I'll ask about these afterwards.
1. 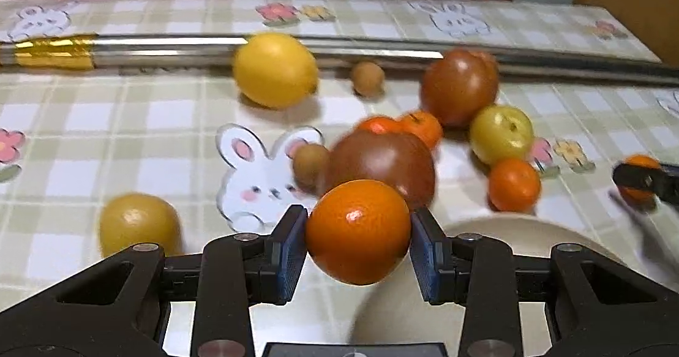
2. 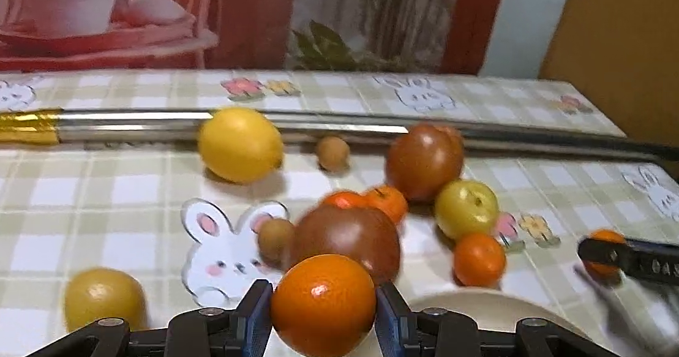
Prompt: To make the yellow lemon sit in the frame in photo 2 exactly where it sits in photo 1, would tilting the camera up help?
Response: no

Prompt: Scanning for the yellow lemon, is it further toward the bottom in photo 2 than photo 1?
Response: yes

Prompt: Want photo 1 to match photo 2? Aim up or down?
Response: up

